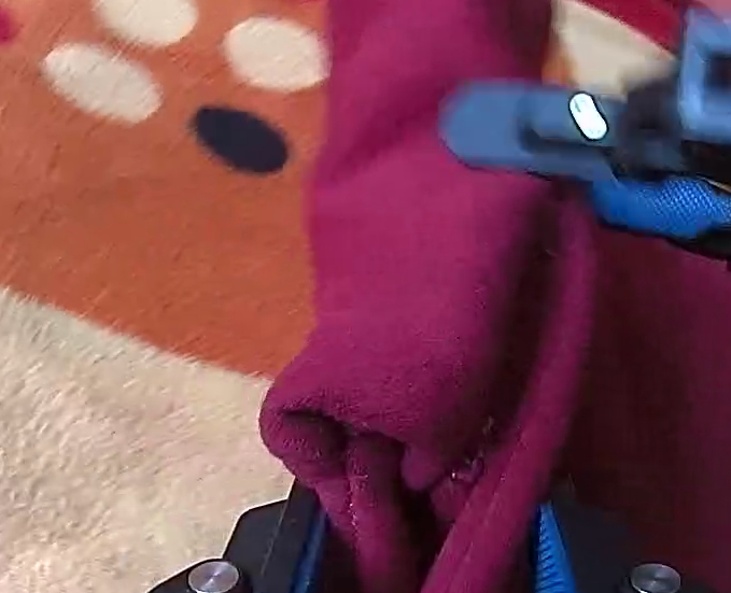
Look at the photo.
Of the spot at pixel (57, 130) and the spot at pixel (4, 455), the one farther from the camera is the spot at pixel (57, 130).
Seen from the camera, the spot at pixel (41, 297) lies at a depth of 6 inches.
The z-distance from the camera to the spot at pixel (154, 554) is 6 inches.
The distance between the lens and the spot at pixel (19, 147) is 7 inches.
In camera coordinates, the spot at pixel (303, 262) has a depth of 8 inches.
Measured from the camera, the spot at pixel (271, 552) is 3 inches away.
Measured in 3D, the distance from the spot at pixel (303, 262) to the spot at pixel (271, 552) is 5 inches.
